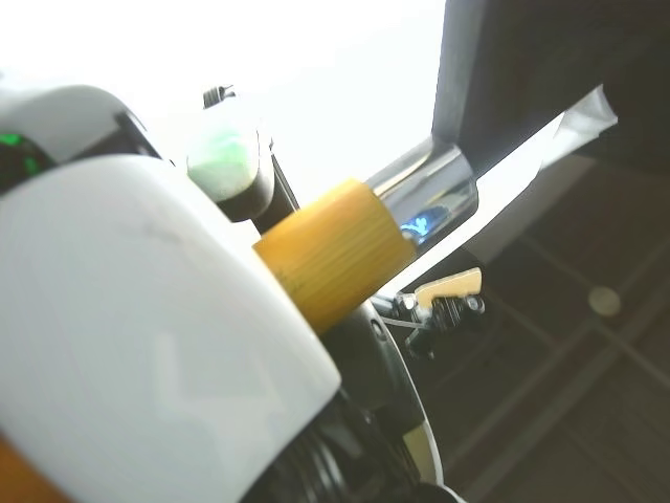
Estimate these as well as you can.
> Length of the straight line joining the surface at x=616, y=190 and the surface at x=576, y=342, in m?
0.94 metres
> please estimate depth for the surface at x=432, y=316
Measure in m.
0.34 metres
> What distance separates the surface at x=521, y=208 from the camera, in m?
2.02 metres
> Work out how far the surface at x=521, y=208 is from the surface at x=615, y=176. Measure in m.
0.60 metres
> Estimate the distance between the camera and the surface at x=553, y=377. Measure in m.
2.02 metres
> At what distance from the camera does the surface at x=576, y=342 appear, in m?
2.02 metres
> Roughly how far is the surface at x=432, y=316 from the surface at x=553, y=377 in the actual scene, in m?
2.10 metres
